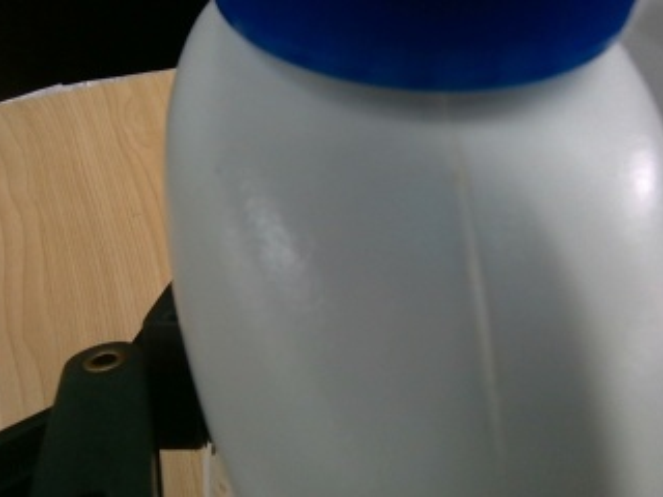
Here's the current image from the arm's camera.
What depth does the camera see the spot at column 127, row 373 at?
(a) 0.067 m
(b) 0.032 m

(a)

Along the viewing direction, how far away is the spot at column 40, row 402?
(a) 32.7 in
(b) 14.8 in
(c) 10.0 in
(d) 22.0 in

(c)

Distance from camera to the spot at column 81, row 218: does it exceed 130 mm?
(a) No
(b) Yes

(b)

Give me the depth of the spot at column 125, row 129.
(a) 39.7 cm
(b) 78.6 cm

(a)

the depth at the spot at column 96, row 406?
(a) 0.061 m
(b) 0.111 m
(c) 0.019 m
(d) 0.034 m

(a)

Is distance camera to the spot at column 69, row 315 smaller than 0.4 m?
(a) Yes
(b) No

(a)

